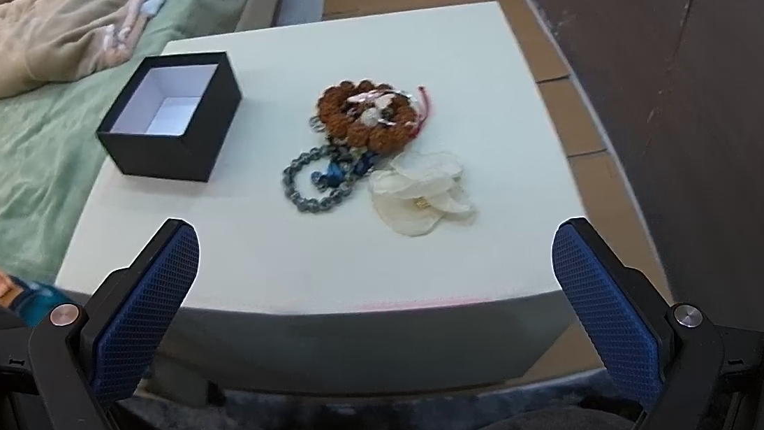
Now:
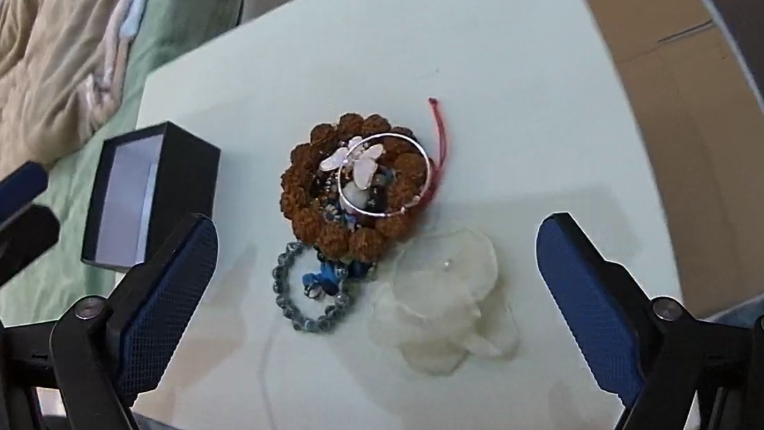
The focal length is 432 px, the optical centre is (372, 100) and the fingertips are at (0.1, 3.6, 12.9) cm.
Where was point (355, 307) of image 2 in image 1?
[351, 195]
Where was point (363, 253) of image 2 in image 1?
[379, 141]
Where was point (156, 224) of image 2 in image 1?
[199, 116]
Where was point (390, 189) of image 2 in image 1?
[397, 116]
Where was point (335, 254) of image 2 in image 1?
[359, 141]
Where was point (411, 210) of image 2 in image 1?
[410, 129]
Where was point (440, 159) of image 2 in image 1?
[425, 116]
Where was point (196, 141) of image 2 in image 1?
[232, 80]
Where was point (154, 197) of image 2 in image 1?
[201, 99]
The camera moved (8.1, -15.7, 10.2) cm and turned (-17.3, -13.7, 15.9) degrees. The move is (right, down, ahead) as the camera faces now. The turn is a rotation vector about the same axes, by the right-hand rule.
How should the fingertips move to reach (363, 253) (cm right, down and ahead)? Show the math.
Match in image 1: (379, 141)
Lens distortion: small
With the camera's turn undone = (379, 141) rotated by (17.3, 13.7, -15.9) degrees = (478, -9)
Shift in y = -9 - 253 = -262 px
Pixels from centre = -9 - 100 = -109 px
Depth = (focal length × move down - pixels from centre × move ahead) / shift = (432 × (-15.7) - (-109) × 10.2) / (-262) = (-6782.4 - (-1111.8)) / (-262) = -5670.6 / (-262) = 21.6 cm
Right of the camera ≈ -0.5 cm
Down from the camera ≈ 8.0 cm
Offset = (right, down, depth) - fingertips = (-0.5, 8.0, 21.6) - (0.1, 3.6, 12.9) = (-0.6, 4.4, 8.7) cm
Would closing now pinch that exact spot? no
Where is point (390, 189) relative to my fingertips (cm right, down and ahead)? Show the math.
Match in image 1: (397, 116)
Lens distortion: small
With the camera's turn undone = (397, 116) rotated by (17.3, 13.7, -15.9) degrees = (491, -42)
Shift in y = -42 - 189 = -231 px
Pixels from centre = -42 - 100 = -142 px
Depth = (focal length × move down - pixels from centre × move ahead) / shift = (432 × (-15.7) - (-142) × 10.2) / (-231) = (-6782.4 - (-1448.4)) / (-231) = -5334 / (-231) = 23.1 cm
Right of the camera = (x - centre x) × depth / focal length = (390 - 372) × 23.1 / 432 = 1.0 cm
Down from the camera = (y - centre y) × depth / focal length = (189 - 100) × 23.1 / 432 = 4.8 cm
Offset = (right, down, depth) - fingertips = (1.0, 4.8, 23.1) - (0.1, 3.6, 12.9) = (0.9, 1.2, 10.2) cm
Would closing now pinch that exact spot? no
